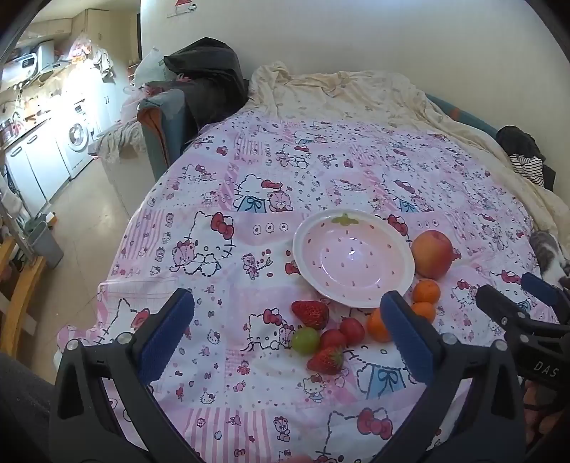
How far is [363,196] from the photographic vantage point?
44.6 centimetres

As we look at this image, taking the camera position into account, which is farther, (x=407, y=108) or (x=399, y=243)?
(x=407, y=108)

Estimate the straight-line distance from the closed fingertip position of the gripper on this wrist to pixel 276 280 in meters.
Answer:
0.169

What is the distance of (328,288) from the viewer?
29.6cm

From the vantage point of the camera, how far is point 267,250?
0.340 meters

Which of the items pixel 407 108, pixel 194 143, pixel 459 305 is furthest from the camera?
pixel 407 108

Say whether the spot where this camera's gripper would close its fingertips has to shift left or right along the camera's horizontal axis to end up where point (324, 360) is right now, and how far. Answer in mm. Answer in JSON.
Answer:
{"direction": "right", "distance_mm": 39}

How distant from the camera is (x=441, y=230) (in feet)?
1.235

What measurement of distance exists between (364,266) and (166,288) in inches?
11.66

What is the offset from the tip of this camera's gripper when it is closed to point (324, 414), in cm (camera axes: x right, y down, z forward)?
(3.7, 14.6, 2.4)

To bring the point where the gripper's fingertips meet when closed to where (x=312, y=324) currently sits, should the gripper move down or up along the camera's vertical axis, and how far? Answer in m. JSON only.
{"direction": "down", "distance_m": 0.077}

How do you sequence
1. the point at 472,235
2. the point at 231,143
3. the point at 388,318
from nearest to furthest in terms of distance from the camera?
the point at 388,318 < the point at 472,235 < the point at 231,143

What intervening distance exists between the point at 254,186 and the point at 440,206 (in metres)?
0.439

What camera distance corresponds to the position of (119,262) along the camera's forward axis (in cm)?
27.6

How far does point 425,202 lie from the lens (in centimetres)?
43.7

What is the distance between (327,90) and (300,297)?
1370mm

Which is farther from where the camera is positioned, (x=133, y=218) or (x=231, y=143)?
(x=231, y=143)

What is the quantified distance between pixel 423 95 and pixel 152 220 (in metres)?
1.640

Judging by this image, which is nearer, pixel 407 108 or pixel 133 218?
pixel 133 218

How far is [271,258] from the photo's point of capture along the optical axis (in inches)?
12.93

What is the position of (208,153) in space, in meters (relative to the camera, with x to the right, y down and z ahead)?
(-0.181, -0.173, 0.467)

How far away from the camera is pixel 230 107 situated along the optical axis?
100.3 cm

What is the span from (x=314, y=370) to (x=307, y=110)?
110.6cm

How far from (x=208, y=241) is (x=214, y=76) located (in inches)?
39.84

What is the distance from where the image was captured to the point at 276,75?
118.1 centimetres

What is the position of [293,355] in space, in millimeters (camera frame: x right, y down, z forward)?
(7, 146, 221)

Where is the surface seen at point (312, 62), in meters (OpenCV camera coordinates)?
(0.185, -1.193, 1.245)
